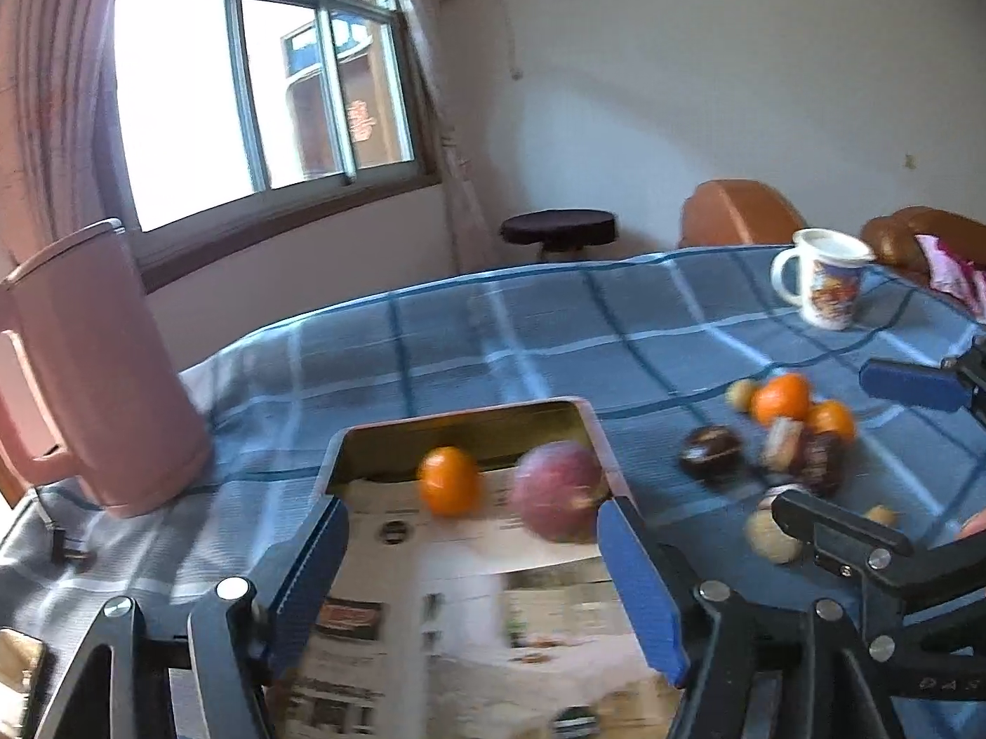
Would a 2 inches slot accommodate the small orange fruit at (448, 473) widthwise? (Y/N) Y
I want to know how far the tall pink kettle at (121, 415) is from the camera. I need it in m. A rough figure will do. 0.26 metres
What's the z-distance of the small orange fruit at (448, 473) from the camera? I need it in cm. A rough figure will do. 23 centimetres
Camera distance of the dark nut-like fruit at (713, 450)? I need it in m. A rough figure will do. 0.22 metres
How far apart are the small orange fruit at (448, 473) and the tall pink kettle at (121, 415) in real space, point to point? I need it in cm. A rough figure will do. 27 centimetres
